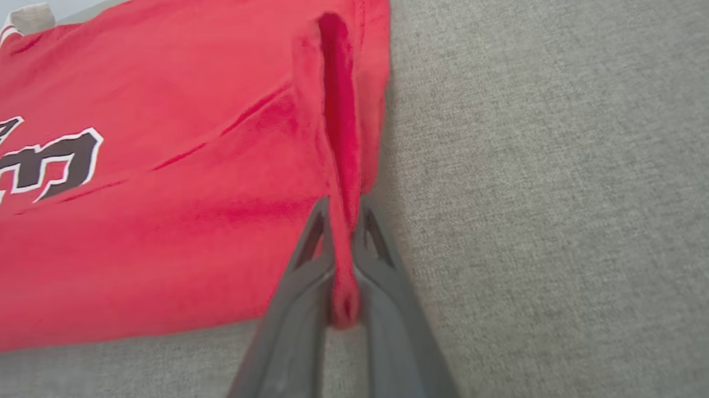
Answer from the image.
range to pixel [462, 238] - 125 mm
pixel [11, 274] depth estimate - 162 mm
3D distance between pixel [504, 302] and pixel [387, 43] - 120 mm
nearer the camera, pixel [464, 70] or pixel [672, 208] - Pixel [672, 208]
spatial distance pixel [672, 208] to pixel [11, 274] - 237 mm
